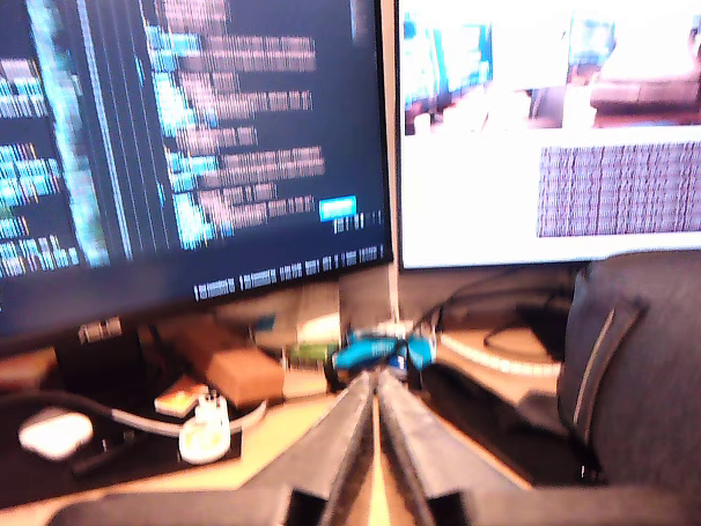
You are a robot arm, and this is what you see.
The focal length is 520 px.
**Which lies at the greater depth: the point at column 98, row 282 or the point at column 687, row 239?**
The point at column 687, row 239 is the more distant one.

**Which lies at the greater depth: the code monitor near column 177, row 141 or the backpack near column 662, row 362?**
The code monitor is the more distant one.

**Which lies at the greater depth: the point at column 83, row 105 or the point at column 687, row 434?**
The point at column 83, row 105 is the more distant one.

